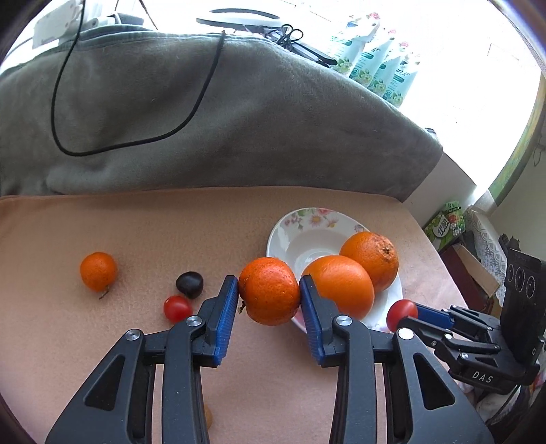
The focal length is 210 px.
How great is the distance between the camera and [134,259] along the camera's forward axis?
6.95 inches

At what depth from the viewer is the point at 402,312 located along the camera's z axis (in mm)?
149

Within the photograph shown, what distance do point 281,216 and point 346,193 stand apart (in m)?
0.154

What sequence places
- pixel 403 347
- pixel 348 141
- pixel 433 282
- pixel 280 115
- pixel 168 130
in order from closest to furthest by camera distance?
pixel 403 347
pixel 168 130
pixel 280 115
pixel 348 141
pixel 433 282

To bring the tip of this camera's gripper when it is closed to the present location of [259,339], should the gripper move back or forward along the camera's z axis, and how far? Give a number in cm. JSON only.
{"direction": "forward", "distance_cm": 3.8}

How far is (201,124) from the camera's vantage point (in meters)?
0.182

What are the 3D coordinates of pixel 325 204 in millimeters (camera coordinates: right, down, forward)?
(87, -36, 320)

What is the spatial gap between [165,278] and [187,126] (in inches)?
5.83

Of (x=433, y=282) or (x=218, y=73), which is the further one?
(x=433, y=282)

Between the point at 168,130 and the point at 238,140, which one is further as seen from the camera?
the point at 238,140

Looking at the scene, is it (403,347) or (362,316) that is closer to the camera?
(403,347)

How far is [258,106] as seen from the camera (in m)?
0.184

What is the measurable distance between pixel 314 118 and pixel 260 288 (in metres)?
0.200

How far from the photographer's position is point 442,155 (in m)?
0.386

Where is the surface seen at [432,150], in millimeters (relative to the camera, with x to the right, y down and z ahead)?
(352, -166, 328)

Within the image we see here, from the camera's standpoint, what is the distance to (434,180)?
454 mm

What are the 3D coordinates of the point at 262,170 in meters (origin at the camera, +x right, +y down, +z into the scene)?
(-0.009, -0.071, 0.256)

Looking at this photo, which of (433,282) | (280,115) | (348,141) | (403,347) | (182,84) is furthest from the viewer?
(433,282)

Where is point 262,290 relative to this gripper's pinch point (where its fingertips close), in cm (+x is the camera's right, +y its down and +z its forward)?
(-0.3, -0.2, -2.4)

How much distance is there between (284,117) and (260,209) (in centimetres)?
12.0

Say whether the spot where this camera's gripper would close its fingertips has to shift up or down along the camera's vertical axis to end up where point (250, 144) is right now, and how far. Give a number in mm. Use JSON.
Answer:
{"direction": "up", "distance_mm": 123}

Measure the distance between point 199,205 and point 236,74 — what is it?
155 mm

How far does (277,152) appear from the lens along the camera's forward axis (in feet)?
0.782

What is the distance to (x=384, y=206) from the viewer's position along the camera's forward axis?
0.392m

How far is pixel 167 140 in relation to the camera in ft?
0.593

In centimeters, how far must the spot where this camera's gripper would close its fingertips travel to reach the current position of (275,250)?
8.0
